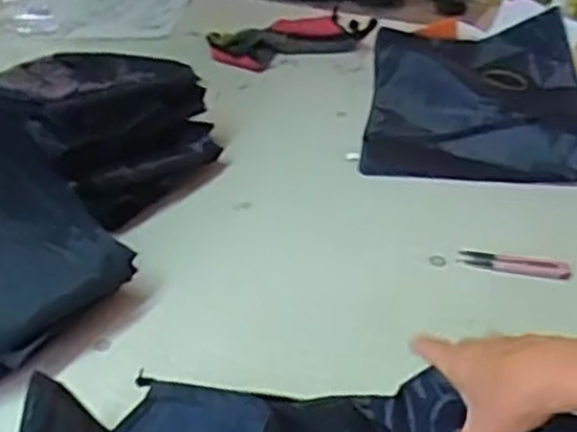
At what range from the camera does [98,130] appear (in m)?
0.817

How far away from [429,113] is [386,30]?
242 millimetres

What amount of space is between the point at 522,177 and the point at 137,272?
44.7 centimetres

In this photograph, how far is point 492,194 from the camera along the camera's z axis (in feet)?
2.913

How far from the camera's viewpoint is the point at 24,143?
2.630 ft

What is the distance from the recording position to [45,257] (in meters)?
0.674

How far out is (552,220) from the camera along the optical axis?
2.881ft

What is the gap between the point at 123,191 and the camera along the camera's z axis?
2.694 ft

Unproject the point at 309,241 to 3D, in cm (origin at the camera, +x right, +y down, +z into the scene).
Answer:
(2.3, 2.7, 84.4)

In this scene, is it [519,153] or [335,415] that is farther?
[519,153]

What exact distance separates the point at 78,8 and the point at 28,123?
0.669 metres

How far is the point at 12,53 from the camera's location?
1.268 metres

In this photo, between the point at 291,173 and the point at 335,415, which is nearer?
the point at 335,415

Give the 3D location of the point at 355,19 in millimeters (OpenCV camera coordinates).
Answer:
(105, -308, 1199)

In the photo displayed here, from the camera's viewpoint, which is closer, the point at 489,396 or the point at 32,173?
the point at 489,396

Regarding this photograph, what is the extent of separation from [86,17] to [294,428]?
1076mm

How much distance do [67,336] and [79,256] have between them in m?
0.070

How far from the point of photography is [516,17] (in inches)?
42.77

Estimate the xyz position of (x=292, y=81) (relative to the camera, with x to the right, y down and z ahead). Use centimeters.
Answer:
(0.6, -20.1, 114.5)

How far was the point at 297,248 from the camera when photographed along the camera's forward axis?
0.829 metres

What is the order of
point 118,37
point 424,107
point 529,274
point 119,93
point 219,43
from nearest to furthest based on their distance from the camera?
point 529,274 < point 119,93 < point 424,107 < point 219,43 < point 118,37

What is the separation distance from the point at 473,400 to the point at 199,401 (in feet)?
0.629

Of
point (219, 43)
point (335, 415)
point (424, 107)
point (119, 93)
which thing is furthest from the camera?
point (219, 43)
